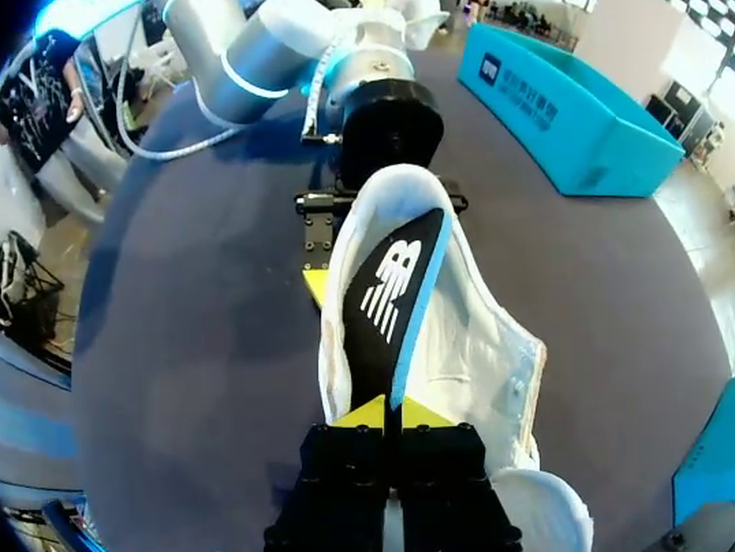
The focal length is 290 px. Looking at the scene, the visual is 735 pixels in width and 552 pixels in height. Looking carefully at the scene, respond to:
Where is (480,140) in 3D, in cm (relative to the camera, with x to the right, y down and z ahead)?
(15.7, -19.8, 35.8)

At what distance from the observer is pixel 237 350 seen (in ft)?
0.682

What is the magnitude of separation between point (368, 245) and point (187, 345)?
181mm

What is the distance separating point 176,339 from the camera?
0.687ft

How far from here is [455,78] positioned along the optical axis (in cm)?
48.4

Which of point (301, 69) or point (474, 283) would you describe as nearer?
point (474, 283)

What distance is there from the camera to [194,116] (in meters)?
0.402

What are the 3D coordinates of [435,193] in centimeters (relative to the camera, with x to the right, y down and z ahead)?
(3.2, -4.1, 13.4)

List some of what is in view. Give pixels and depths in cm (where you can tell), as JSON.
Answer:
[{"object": "shoe", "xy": [485, 365]}, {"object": "insole", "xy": [390, 290], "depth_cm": 12.2}]

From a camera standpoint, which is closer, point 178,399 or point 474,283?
point 474,283

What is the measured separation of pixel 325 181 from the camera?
0.300 metres

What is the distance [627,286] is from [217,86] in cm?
52.8

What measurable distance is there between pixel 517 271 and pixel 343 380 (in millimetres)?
211

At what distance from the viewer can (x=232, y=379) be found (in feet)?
0.644

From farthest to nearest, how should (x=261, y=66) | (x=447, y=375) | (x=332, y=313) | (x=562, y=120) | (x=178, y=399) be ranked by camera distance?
(x=562, y=120) > (x=261, y=66) > (x=178, y=399) > (x=447, y=375) > (x=332, y=313)

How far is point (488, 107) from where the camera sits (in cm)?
41.5

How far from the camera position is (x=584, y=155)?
10.03 inches

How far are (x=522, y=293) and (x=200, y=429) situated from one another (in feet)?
0.991
